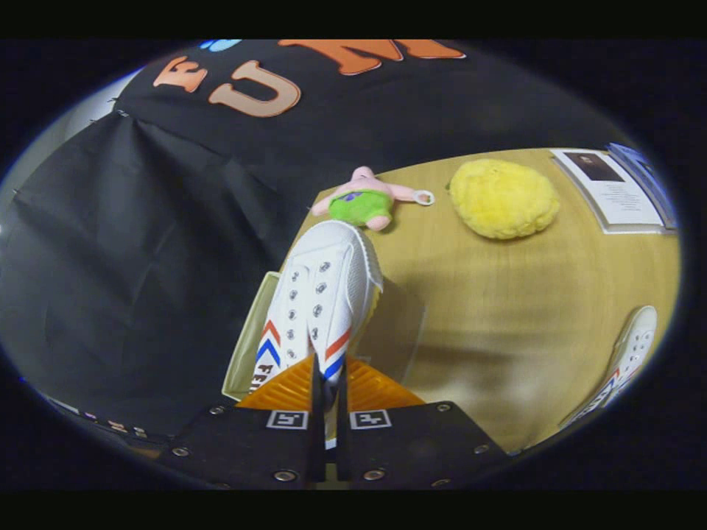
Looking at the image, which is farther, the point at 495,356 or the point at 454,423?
the point at 495,356

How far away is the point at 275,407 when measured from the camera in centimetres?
8.0

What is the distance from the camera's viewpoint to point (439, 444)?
0.170 ft

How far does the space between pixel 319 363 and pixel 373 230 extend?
0.38 meters

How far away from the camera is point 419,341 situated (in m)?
0.33

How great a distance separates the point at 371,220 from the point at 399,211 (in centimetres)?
8.0

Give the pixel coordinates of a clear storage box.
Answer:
[401,331]

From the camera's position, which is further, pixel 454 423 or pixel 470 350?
pixel 470 350

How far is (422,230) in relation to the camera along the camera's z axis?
441 mm

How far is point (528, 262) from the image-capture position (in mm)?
285

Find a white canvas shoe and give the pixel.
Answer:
(324, 294)

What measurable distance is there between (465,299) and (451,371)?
0.12m

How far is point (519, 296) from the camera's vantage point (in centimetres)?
27.3

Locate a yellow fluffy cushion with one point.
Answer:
[505, 199]

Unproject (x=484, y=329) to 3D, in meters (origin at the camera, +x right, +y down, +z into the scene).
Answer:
(0.180, 0.097, 0.284)

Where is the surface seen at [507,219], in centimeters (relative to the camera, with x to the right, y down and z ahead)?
(21.4, -7.3, 28.1)

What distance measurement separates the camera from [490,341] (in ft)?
0.89

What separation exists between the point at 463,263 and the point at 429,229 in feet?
0.36

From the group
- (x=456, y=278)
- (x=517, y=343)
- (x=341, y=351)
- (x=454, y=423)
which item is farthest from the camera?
(x=456, y=278)

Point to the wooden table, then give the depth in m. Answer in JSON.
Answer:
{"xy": [516, 309], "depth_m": 0.267}

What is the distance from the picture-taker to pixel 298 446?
0.05 metres
